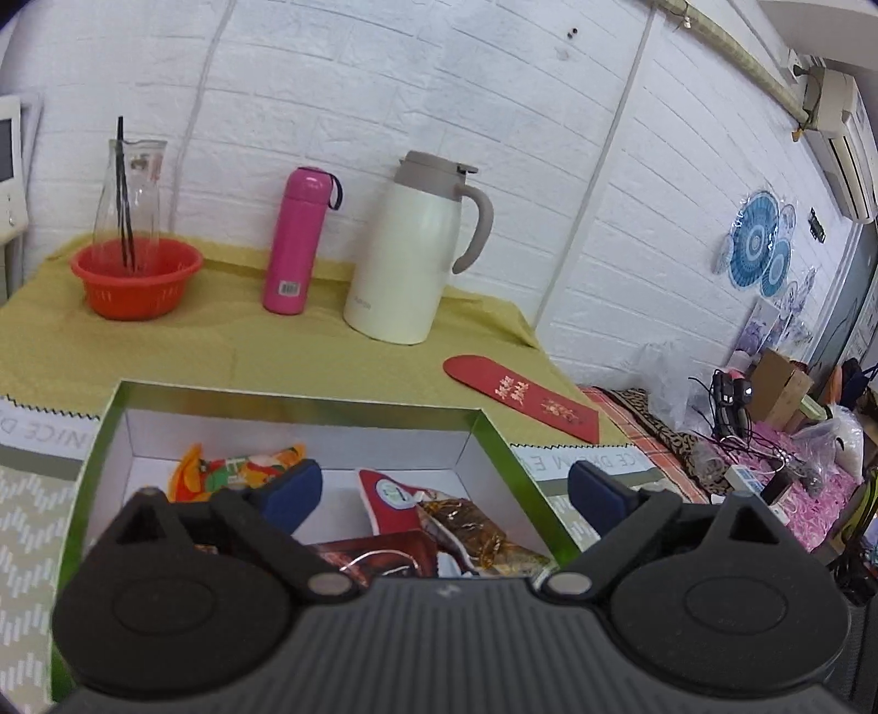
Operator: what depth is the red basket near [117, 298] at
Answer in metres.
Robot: approximately 0.342 m
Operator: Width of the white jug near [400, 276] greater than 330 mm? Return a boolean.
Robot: false
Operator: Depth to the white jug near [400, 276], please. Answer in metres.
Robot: approximately 0.533 m
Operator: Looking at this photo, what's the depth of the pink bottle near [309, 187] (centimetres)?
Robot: approximately 46.9 cm
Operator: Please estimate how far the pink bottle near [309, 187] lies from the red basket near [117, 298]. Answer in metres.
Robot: approximately 0.279 m
